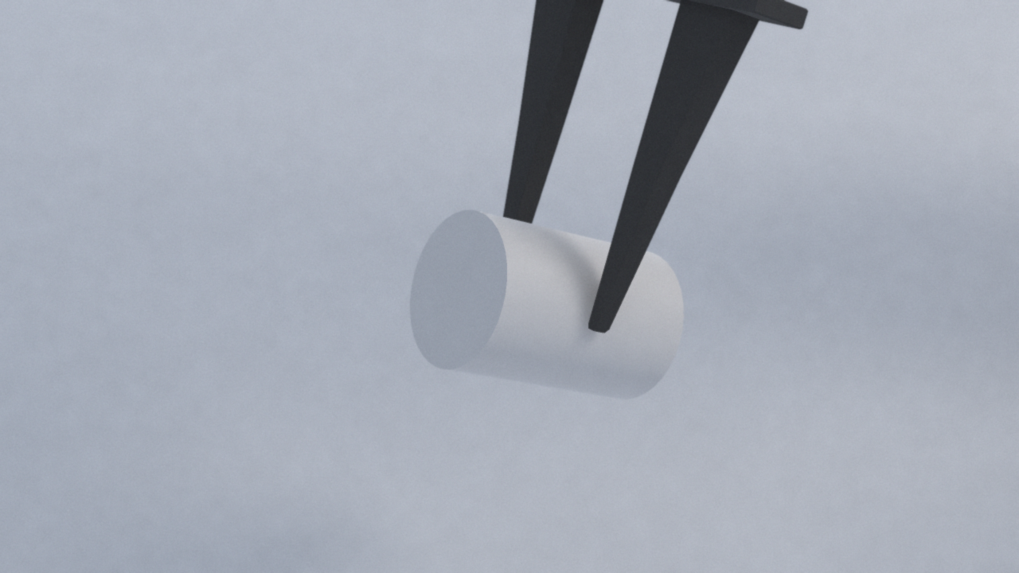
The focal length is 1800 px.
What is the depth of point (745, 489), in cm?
63.8
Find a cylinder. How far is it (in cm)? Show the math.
Location: (540, 309)
Opposite edges: (413, 279), (680, 338)
Span in pixels = √((680 − 413)² + (338 − 279)²) = 273 px
Real span ≈ 8.3 cm
Distance from the camera = focal length × real span ÷ span in pixels = 1800 × 8.3 ÷ 273 = 54.7 cm
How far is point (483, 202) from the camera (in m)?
0.789
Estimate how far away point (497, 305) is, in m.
0.512
